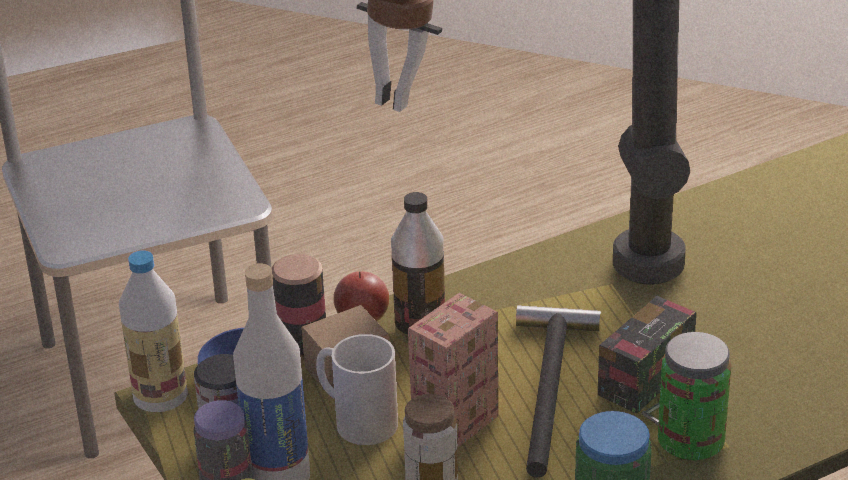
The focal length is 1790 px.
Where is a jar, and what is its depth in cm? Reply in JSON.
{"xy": [430, 439], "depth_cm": 205.1}
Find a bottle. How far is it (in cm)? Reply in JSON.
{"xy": [416, 265], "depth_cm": 228.3}
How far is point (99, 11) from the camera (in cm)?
342.3
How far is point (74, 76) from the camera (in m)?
4.734
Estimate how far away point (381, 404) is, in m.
2.167
